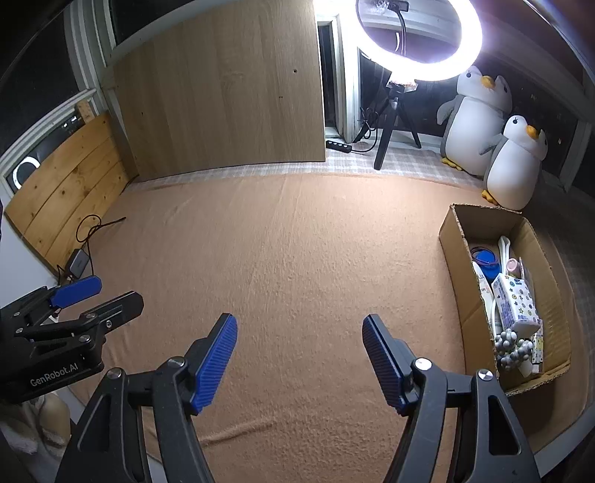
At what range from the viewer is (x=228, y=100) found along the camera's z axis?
39.5 cm

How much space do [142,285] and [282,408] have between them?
296 mm

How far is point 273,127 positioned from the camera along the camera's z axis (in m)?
0.434

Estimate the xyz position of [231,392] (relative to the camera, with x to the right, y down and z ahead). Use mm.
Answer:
(-75, 152, 218)

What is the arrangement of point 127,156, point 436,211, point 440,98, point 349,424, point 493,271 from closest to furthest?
1. point 349,424
2. point 493,271
3. point 436,211
4. point 440,98
5. point 127,156

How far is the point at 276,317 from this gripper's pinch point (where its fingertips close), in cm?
14.9

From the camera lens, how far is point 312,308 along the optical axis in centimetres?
27.2

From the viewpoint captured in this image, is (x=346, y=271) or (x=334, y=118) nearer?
(x=346, y=271)

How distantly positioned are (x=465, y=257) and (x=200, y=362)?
283 millimetres

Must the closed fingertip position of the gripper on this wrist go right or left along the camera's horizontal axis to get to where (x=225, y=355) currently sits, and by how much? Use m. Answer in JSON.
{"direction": "left", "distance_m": 0.033}

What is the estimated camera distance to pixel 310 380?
22.1 cm

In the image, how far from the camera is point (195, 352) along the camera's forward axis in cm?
7.9

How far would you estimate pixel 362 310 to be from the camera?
26.2 centimetres

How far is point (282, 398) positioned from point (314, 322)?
0.097m

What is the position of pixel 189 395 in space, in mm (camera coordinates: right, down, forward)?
(-36, 45, 59)

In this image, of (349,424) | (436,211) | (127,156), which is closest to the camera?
(349,424)

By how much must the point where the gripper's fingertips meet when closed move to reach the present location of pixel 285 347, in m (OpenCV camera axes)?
(-0.016, 0.066, 0.118)

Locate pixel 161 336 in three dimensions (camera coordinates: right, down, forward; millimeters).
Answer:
(-192, 111, 265)

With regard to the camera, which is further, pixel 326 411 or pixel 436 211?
pixel 436 211

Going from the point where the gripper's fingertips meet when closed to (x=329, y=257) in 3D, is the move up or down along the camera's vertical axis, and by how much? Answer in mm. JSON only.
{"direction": "up", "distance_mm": 36}

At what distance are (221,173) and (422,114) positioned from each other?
54.7 cm

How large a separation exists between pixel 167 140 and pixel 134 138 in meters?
0.135

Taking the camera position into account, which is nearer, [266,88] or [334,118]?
[266,88]

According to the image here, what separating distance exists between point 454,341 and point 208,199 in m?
0.488

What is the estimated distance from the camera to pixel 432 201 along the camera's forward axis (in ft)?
1.190

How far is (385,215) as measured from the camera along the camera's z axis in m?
0.351

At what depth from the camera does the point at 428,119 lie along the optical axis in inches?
18.04
